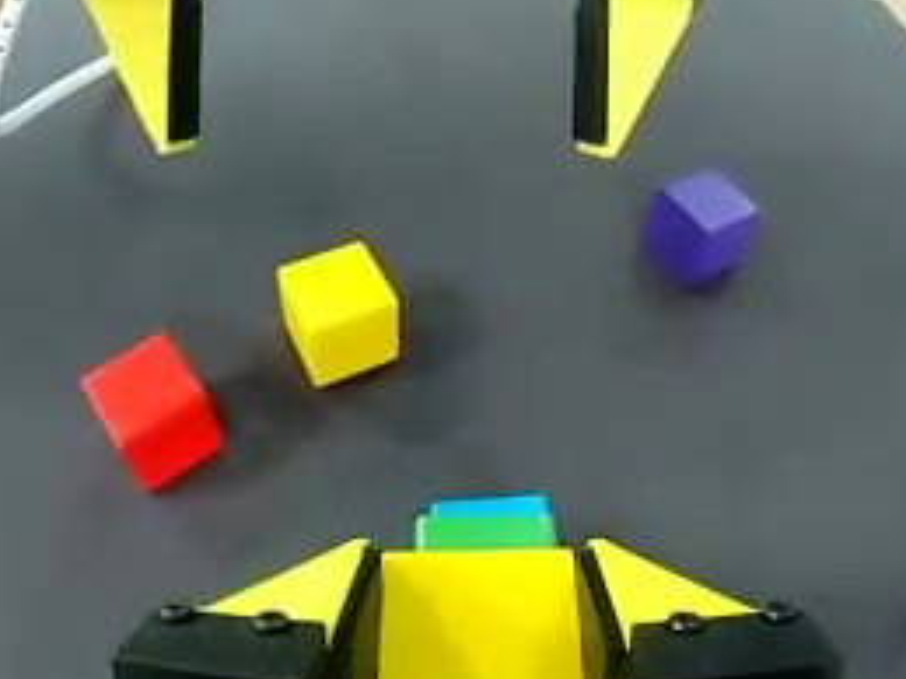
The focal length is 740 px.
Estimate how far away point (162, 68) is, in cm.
13.2
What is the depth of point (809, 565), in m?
0.21
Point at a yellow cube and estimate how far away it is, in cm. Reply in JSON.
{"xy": [477, 656], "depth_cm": 9.8}
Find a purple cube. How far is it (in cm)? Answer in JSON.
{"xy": [701, 218], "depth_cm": 27.0}
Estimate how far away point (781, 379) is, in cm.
25.9
